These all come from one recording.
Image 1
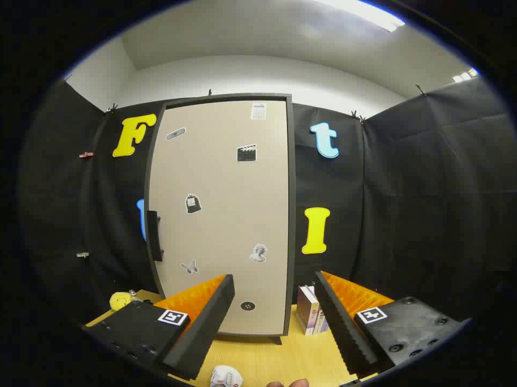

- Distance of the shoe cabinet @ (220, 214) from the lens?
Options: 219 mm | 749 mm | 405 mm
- 405 mm
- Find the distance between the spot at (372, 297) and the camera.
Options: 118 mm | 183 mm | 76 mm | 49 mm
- 76 mm
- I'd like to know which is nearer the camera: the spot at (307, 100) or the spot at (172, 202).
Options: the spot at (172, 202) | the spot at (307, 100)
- the spot at (172, 202)
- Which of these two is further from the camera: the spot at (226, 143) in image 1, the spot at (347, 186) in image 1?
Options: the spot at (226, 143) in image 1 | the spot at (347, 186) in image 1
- the spot at (347, 186) in image 1
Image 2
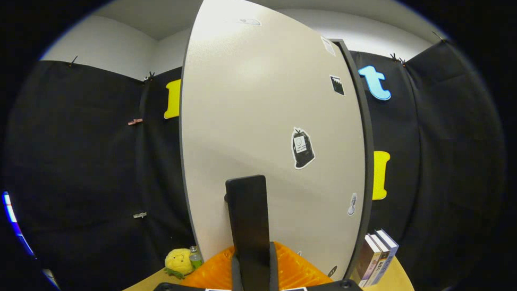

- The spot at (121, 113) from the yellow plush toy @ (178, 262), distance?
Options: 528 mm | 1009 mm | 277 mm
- 1009 mm
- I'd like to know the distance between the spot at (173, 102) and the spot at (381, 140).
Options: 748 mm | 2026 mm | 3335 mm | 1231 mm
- 1231 mm
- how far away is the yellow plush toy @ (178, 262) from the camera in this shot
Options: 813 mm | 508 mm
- 508 mm
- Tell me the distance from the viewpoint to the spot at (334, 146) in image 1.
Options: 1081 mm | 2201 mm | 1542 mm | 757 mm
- 1081 mm
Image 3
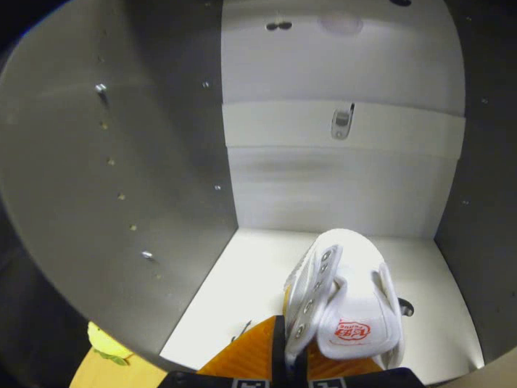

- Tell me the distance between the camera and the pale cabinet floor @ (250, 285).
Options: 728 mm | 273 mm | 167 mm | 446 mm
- 273 mm
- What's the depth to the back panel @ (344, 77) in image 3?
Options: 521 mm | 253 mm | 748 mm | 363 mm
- 253 mm
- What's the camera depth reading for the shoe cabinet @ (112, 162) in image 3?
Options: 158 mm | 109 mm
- 158 mm
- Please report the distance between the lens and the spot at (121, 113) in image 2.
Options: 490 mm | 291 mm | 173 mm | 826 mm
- 826 mm
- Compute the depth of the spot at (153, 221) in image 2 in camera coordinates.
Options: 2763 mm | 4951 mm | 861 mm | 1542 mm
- 861 mm
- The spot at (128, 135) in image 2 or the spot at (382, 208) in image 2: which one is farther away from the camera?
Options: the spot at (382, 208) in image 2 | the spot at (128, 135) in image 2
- the spot at (128, 135) in image 2
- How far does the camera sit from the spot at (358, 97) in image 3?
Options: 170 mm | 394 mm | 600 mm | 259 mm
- 259 mm
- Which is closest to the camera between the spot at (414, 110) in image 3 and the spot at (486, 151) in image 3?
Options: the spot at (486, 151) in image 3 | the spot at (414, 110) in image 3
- the spot at (486, 151) in image 3
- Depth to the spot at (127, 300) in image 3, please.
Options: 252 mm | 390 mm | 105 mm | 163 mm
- 163 mm
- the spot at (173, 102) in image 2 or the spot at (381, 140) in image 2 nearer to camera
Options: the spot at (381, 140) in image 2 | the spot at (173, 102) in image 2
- the spot at (381, 140) in image 2
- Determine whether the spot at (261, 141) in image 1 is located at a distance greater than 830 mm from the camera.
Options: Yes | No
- No
